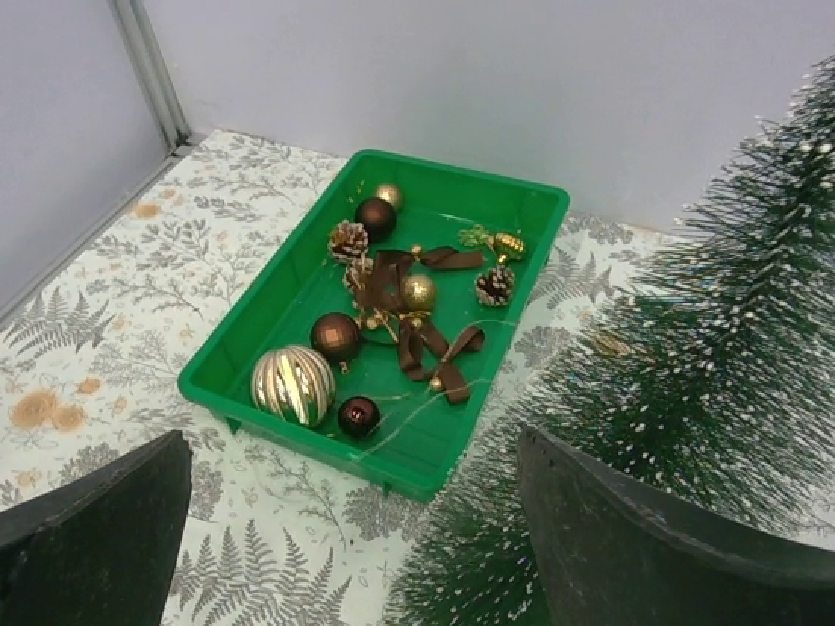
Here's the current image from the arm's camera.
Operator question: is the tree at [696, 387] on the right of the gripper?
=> Yes
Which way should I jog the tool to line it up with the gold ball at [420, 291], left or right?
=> Right
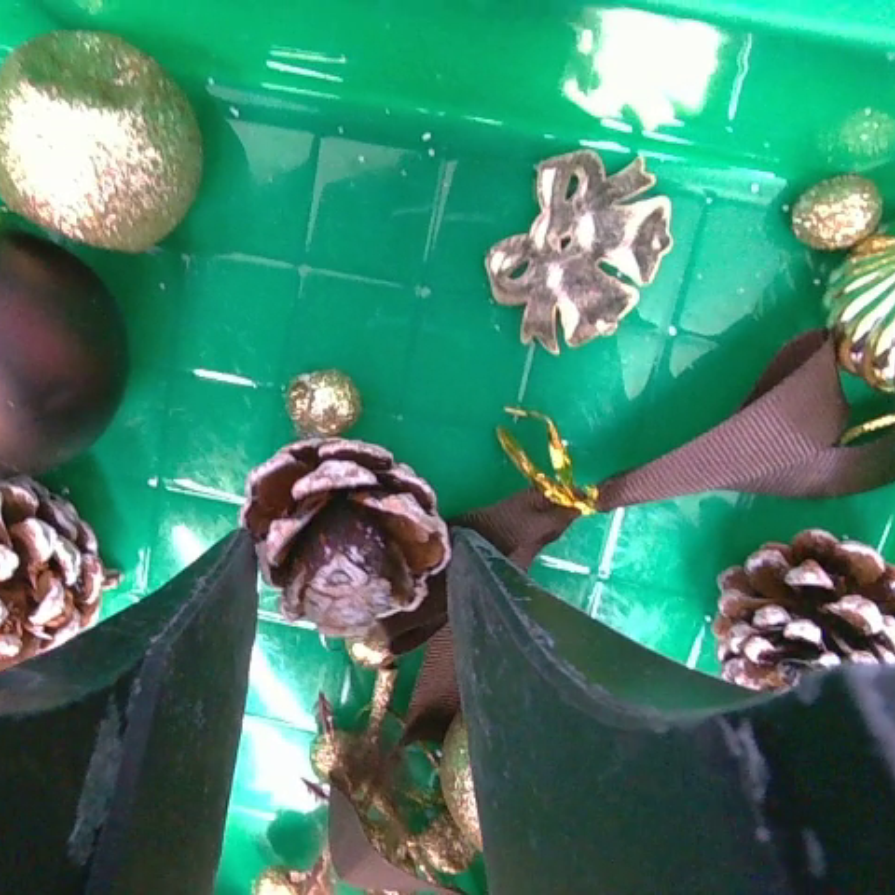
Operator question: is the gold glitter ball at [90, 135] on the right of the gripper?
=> No
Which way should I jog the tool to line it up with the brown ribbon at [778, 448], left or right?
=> Right
